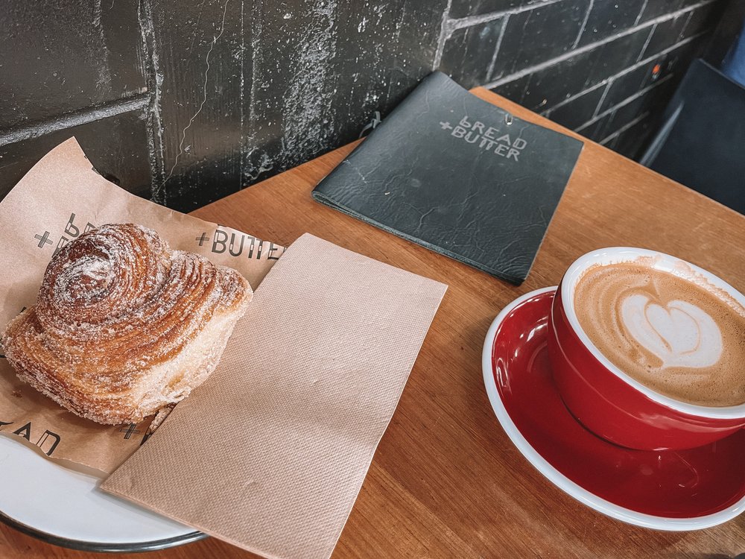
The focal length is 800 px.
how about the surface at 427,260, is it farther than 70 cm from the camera nope
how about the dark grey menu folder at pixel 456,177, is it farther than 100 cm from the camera nope
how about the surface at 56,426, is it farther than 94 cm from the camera nope
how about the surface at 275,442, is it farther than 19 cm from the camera yep
